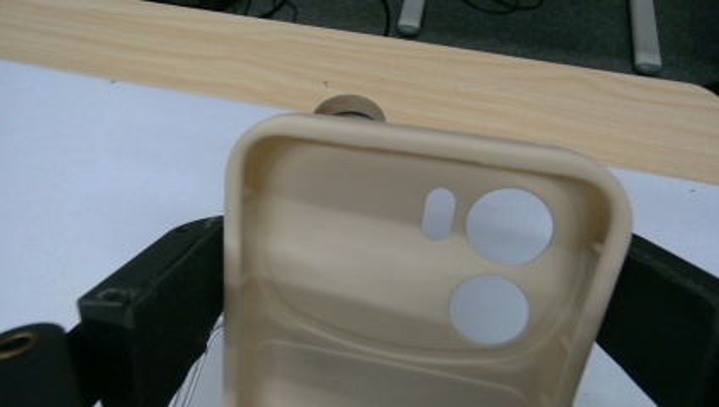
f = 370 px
**How far is the beige phone case near x=424, y=280 from me, looking through this camera?
1: 1.1 inches
2: 3.1 inches
3: 1.9 inches
4: 5.2 inches**
2

**Camera distance of the spot at pixel x=212, y=151?
1: 15.8 inches
2: 7.9 inches**
2

**Is the spot at pixel x=685, y=236 more distant from the camera than 10 inches?
1: No
2: Yes**
1

**Tell me if the spot at pixel x=272, y=324 is nearer to the camera than 5.2 inches.
1: Yes
2: No**
1

**From this vantage point, how far off is the spot at pixel x=94, y=134?
1: 8.2 inches
2: 5.1 inches**
1

**What's the depth of the spot at pixel x=548, y=94 in this frame?
1: 9.1 inches
2: 13.4 inches
3: 19.7 inches**
1

**How far does the camera sit from the spot at pixel x=41, y=251?
1: 14.1 inches
2: 3.6 inches
3: 7.1 inches
4: 1.8 inches**
3

